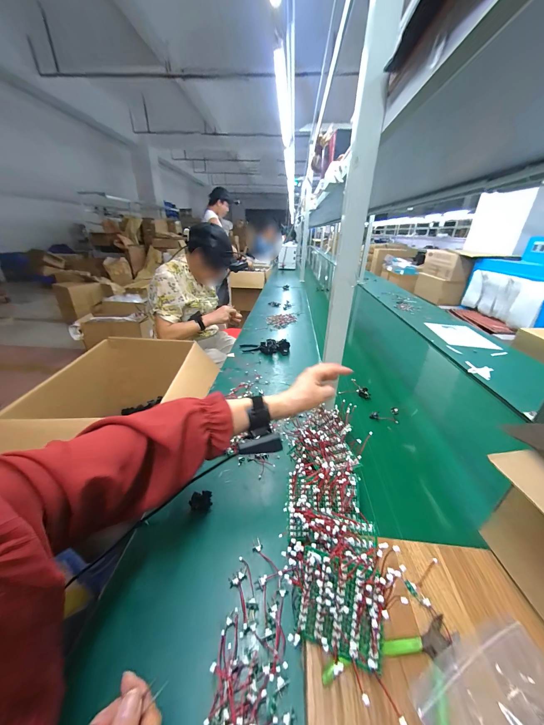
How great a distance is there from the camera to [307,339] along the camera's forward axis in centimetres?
109.0

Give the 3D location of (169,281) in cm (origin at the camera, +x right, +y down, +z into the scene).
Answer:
(-43.5, -34.7, 108.5)

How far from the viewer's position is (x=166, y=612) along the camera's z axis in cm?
31.2

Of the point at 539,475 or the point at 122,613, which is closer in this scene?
the point at 539,475

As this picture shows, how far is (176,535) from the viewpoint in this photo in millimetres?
393

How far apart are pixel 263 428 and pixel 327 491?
0.134 metres

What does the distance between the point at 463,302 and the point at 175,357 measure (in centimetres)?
220.2

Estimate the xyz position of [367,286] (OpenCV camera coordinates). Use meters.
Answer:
(0.868, -0.693, 2.324)

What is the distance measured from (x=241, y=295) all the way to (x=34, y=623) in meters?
2.558

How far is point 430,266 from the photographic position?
2.359 metres

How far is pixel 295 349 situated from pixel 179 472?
766mm

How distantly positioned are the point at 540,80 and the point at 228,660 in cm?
162.4

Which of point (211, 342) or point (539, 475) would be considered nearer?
point (539, 475)

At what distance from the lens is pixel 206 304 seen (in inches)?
49.41

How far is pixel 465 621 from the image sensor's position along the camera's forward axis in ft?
0.951

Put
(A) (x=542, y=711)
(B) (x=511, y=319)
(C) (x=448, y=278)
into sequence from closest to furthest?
(A) (x=542, y=711) → (B) (x=511, y=319) → (C) (x=448, y=278)

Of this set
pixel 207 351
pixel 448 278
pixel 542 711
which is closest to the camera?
pixel 542 711

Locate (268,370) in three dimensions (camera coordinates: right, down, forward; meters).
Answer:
(-0.013, 0.027, 0.852)

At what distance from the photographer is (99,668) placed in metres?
0.268

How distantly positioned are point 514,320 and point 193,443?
2055mm

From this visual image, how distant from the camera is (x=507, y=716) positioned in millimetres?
216

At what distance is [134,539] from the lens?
383 millimetres

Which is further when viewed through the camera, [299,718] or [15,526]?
[299,718]
